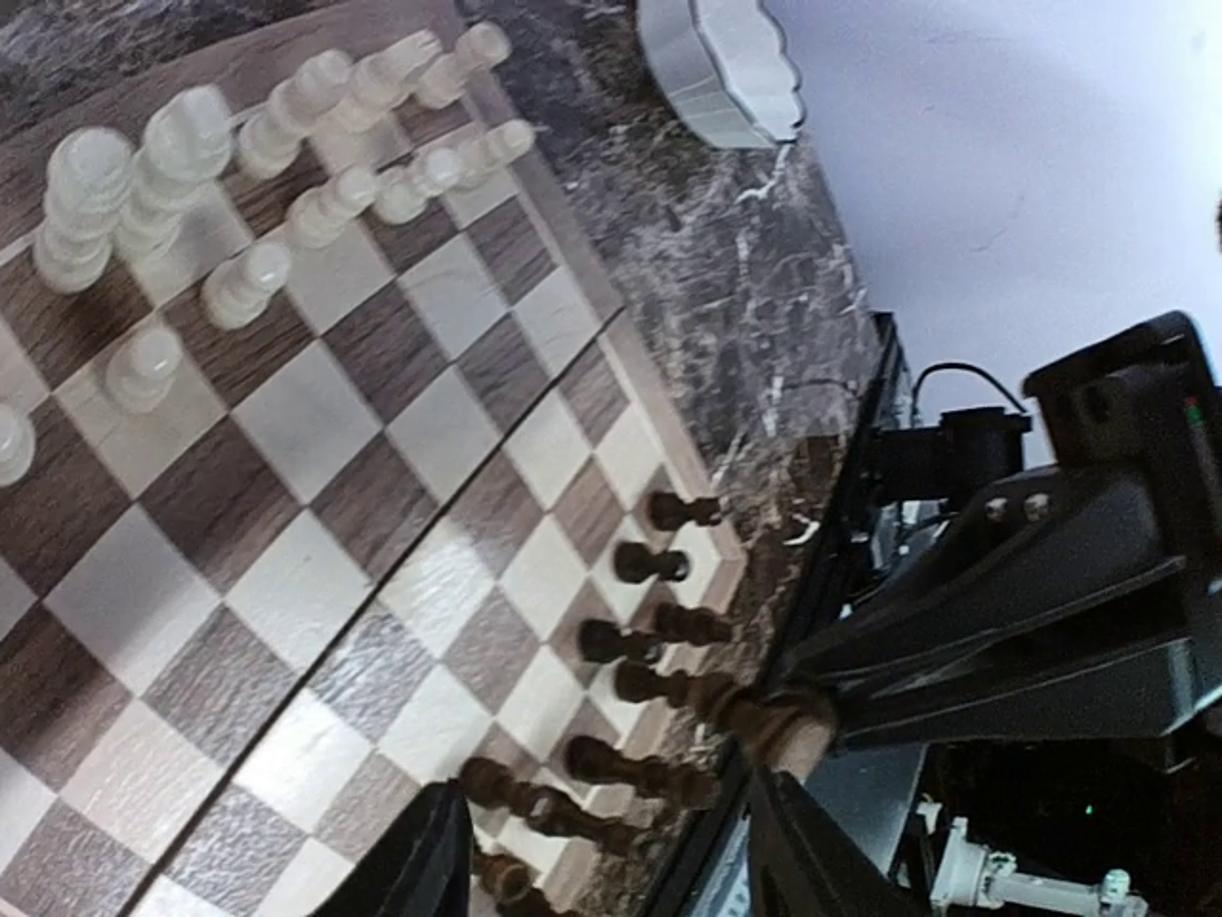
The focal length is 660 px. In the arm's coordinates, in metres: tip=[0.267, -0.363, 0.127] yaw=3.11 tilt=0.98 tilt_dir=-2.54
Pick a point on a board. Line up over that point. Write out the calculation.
Board: at (298, 587)
Where the gripper would land: (337, 702)
Offset right in the image ≈ -0.010 m
Offset up in the image ≈ 0.031 m
Image right, in the arm's axes = (cos(yaw), sin(yaw)) = (cos(3.11), sin(3.11)) = (-1.000, 0.032)
Image up, in the arm's axes = (-sin(yaw), cos(yaw)) = (-0.032, -1.000)
Move = offset right × image right + offset up × image up = -0.010 × (-1.000, 0.032) + 0.031 × (-0.032, -1.000) = (0.009, -0.031) m
New position = tip + move = (0.267, -0.363) + (0.009, -0.031) = (0.276, -0.394) m
Length of the move = √(0.009² + (-0.031)²) = 0.032 m
Lined up to begin with (within 0.02 m)? 0.032 ≥ 0.02, so no
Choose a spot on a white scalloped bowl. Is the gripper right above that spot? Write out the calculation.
White scalloped bowl: at (715, 100)
Where the gripper would land: (337, 702)
Offset right in the image ≈ 0.194 m
Offset up in the image ≈ 0.269 m
Image right, in the arm's axes = (cos(yaw), sin(yaw)) = (cos(3.11), sin(3.11)) = (-1.000, 0.032)
Image up, in the arm's axes = (-sin(yaw), cos(yaw)) = (-0.032, -1.000)
Move = offset right × image right + offset up × image up = 0.194 × (-1.000, 0.032) + 0.269 × (-0.032, -1.000) = (-0.203, -0.263) m
New position = tip + move = (0.267, -0.363) + (-0.203, -0.263) = (0.064, -0.626) m
Length of the move = √((-0.203)² + (-0.263)²) = 0.332 m
Lined up (within 0.02 m)? 0.332 ≥ 0.02, so no
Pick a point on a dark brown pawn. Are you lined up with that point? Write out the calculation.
Dark brown pawn: at (592, 763)
Where the gripper would land: (337, 702)
Offset right in the image ≈ 0.088 m
Offset up in the image ≈ -0.036 m
Image right, in the arm's axes = (cos(yaw), sin(yaw)) = (cos(3.11), sin(3.11)) = (-1.000, 0.032)
Image up, in the arm's axes = (-sin(yaw), cos(yaw)) = (-0.032, -1.000)
Move = offset right × image right + offset up × image up = 0.088 × (-1.000, 0.032) + (-0.036) × (-0.032, -1.000) = (-0.087, 0.039) m
New position = tip + move = (0.267, -0.363) + (-0.087, 0.039) = (0.180, -0.324) m
Length of the move = √((-0.087)² + 0.039²) = 0.095 m
Lined up (within 0.02 m)? 0.095 ≥ 0.02, so no
